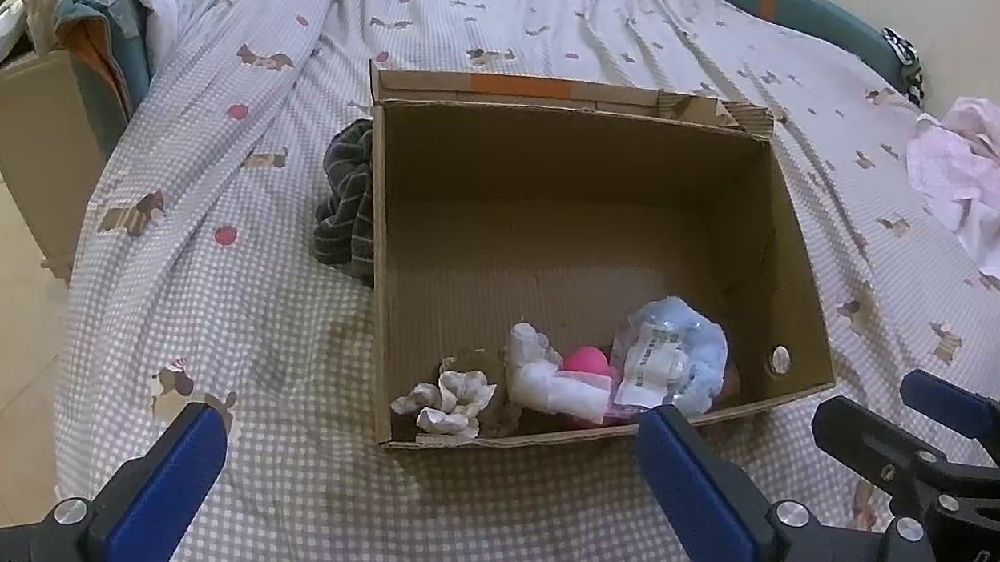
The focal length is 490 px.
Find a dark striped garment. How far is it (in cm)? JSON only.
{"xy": [349, 202], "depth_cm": 36.7}
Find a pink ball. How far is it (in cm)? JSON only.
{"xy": [590, 364], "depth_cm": 28.4}
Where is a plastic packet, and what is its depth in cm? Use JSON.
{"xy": [650, 371], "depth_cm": 26.8}
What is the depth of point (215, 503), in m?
0.240
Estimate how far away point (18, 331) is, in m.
0.859
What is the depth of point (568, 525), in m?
0.242
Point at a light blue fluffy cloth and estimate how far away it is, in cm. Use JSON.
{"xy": [706, 351], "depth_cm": 27.3}
